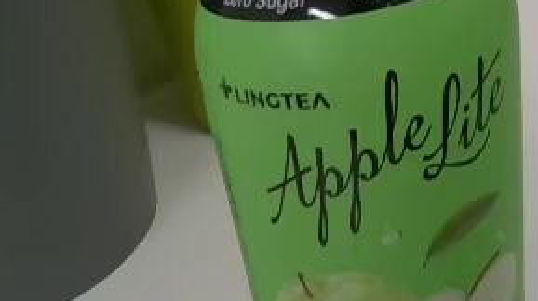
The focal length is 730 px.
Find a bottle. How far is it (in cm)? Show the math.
Position in the image: (367, 253)
Endpoints: (224, 179), (520, 112)
Apparent span = √((520 - 224)² + (179 - 112)²) = 303 px
Real span ≈ 5.9 cm
Depth = focal length · real span / apparent span = 730 · 5.9 / 303 = 14.2 cm
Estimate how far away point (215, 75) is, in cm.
13.4
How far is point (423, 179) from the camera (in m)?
0.128
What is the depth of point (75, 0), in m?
0.293
